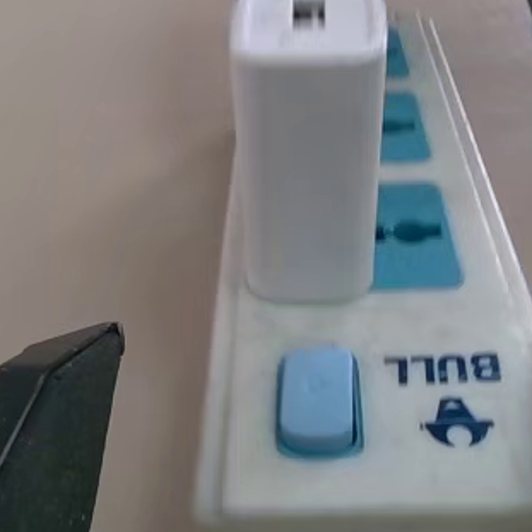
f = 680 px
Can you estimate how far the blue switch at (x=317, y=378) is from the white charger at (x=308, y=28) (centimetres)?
5 centimetres.

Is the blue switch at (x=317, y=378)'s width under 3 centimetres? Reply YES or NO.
YES.

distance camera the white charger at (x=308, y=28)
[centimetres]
10 centimetres.

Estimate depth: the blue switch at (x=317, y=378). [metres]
0.11 metres.

